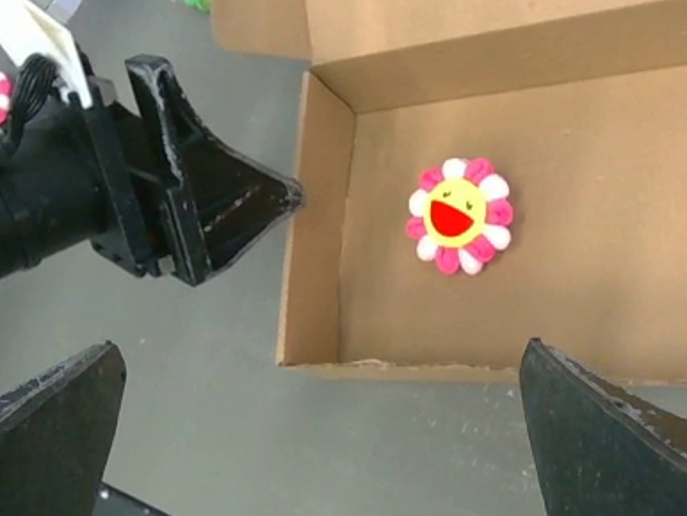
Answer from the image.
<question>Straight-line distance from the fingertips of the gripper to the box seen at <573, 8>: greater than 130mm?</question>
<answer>yes</answer>
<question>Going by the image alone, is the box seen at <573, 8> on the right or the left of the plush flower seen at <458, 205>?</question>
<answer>right</answer>
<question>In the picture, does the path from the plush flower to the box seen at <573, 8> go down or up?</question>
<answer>up</answer>
